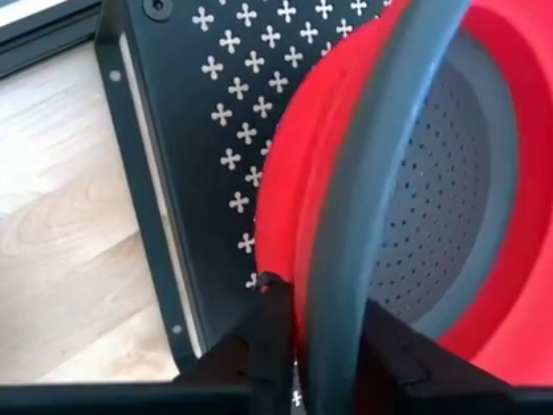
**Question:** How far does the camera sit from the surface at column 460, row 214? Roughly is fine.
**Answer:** ~7 inches.

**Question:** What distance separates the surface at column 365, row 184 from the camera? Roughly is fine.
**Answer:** ~3 inches.

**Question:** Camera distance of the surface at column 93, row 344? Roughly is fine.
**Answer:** ~10 inches.

